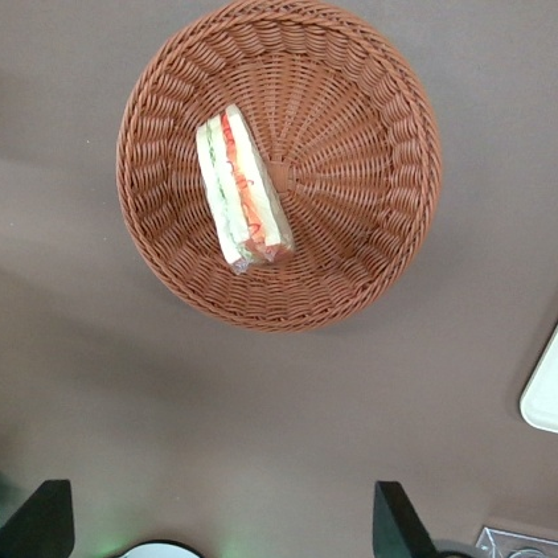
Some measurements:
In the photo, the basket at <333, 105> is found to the right of the gripper.
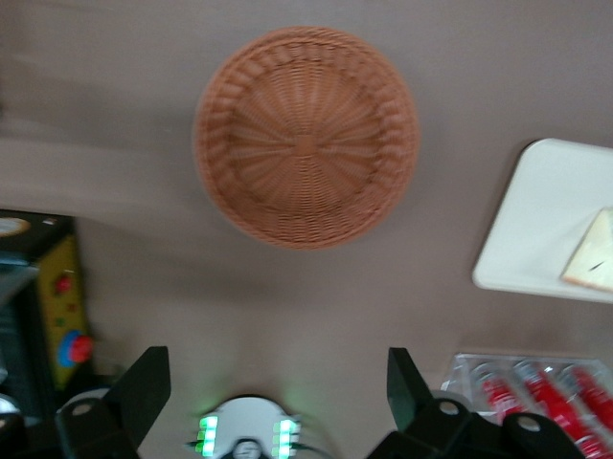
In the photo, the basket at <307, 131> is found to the right of the gripper.
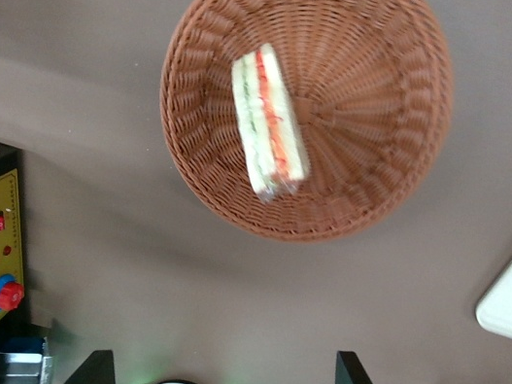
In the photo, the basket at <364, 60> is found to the right of the gripper.
